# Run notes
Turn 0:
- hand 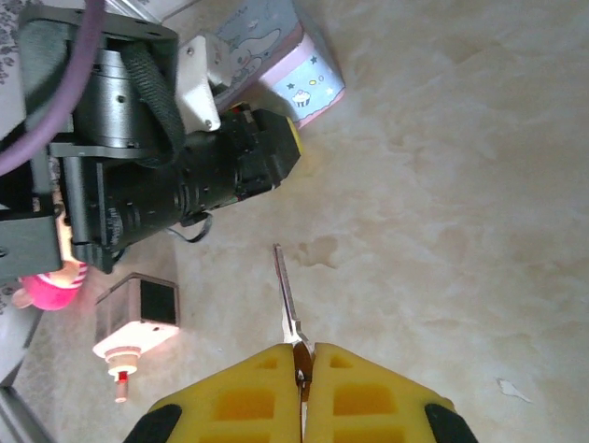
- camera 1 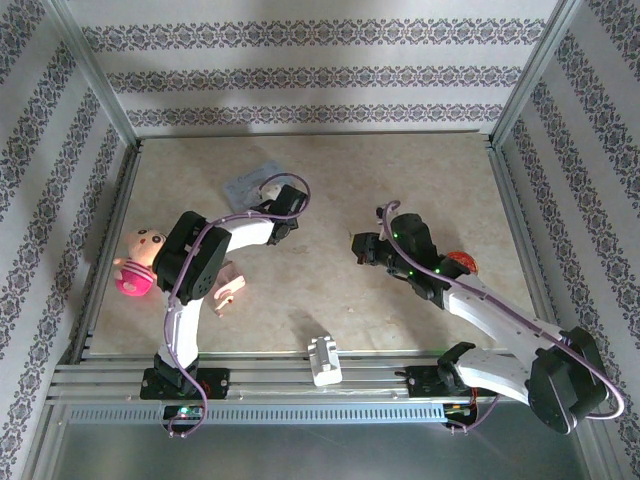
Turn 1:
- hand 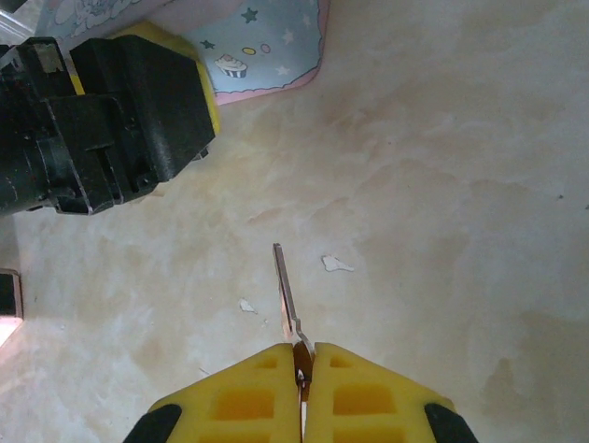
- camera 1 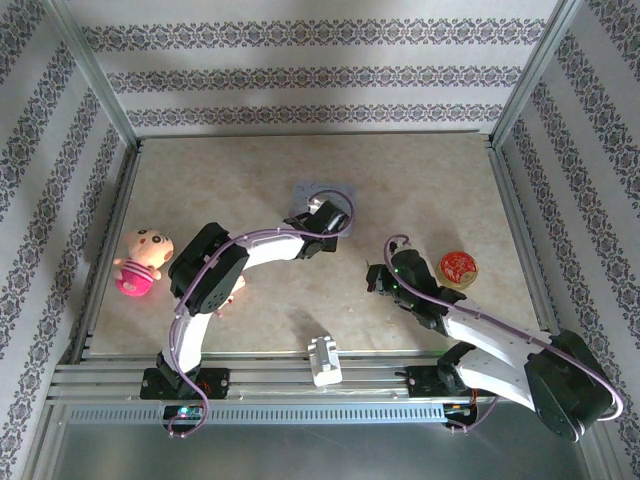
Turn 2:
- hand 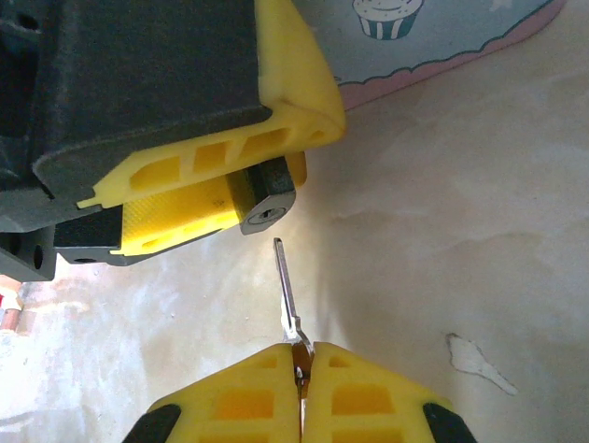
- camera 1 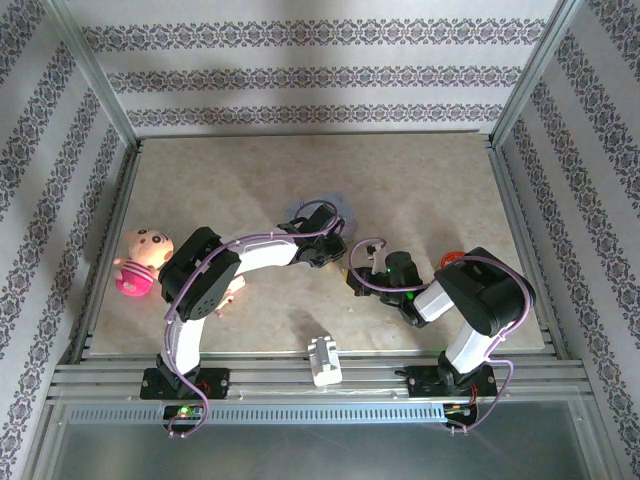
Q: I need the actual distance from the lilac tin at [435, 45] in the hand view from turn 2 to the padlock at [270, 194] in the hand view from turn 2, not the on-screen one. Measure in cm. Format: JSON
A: {"answer_cm": 7.5}
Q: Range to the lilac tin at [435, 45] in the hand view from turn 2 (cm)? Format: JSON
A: {"answer_cm": 11.6}
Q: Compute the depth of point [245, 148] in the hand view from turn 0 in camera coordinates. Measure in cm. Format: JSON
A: {"answer_cm": 27.1}
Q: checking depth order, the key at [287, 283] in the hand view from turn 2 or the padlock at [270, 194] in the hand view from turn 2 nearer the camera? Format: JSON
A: {"answer": "padlock"}
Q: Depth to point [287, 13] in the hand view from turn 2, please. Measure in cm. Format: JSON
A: {"answer_cm": 7.7}
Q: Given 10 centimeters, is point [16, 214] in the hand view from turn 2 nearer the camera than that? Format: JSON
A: {"answer": true}
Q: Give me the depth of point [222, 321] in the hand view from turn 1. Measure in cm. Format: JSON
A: {"answer_cm": 19.2}
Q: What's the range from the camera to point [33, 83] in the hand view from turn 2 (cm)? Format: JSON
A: {"answer_cm": 6.3}
